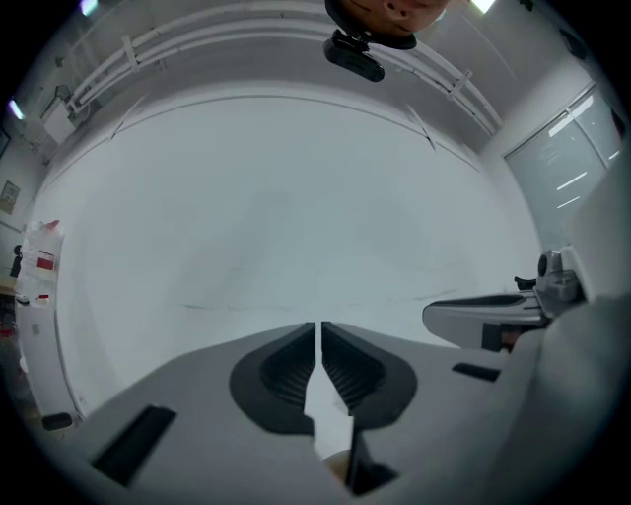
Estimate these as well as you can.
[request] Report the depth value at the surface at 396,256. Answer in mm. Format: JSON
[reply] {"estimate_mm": 480}
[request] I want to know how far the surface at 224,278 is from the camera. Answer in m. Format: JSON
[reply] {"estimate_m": 0.365}
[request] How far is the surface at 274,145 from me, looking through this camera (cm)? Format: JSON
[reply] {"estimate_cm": 50.4}
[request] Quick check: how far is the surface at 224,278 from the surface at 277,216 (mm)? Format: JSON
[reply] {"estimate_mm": 236}
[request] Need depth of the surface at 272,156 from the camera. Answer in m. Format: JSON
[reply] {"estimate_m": 0.489}
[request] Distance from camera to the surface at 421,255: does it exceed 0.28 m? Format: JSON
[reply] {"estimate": true}
